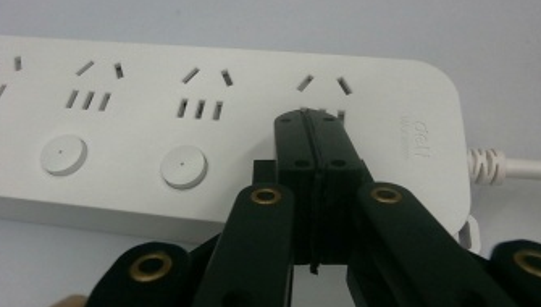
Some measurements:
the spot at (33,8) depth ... 20.8 cm
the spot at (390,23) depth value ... 17.9 cm
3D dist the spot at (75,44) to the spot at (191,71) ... 5.3 cm
